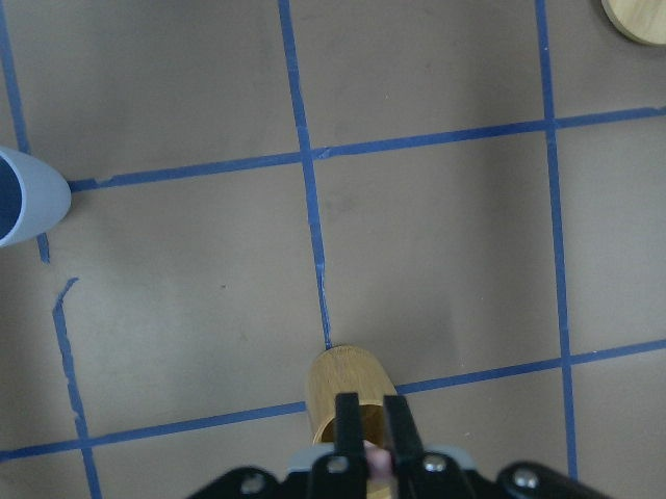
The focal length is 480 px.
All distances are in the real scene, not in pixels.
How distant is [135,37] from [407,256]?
311 mm

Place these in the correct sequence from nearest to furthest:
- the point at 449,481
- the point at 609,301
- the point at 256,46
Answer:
the point at 449,481, the point at 256,46, the point at 609,301

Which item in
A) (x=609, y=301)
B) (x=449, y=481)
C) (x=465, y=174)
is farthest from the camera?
(x=609, y=301)

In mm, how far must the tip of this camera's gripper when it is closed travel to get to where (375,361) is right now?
295

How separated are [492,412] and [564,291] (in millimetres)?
142

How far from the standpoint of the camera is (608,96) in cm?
46.4

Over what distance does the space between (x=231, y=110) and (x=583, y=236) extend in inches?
14.13

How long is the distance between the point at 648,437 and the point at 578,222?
9.82 inches

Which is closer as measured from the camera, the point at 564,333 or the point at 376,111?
the point at 376,111

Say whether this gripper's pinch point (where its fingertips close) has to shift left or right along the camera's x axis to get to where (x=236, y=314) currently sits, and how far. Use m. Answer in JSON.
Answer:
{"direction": "left", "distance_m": 0.104}

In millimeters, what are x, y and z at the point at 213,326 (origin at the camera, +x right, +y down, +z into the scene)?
(-114, 73, 455)

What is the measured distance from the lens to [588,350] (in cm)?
49.4

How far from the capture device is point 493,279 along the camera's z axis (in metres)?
0.47

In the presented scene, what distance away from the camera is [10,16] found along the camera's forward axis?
0.41 metres

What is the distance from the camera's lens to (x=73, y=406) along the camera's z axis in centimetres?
45.3

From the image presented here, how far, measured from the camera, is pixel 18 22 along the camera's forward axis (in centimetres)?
40.8

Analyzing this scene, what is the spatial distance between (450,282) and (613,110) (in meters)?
0.23

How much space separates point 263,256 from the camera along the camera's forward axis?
1.482 feet

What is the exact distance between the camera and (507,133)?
0.46m

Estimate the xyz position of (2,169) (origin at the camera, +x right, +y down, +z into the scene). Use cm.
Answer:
(-28.4, -6.8, 41.1)

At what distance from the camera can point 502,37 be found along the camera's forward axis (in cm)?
44.7

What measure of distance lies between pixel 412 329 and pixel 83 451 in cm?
33.5

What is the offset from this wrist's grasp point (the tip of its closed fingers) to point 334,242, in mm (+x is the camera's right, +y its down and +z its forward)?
(-12, -64, 296)

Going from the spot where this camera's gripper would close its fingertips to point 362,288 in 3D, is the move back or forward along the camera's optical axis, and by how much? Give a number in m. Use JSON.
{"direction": "forward", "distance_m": 0.304}

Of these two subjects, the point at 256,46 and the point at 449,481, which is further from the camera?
the point at 256,46

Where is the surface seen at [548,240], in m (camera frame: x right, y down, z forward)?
(0.210, -0.009, 0.476)

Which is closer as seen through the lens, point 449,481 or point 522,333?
point 449,481
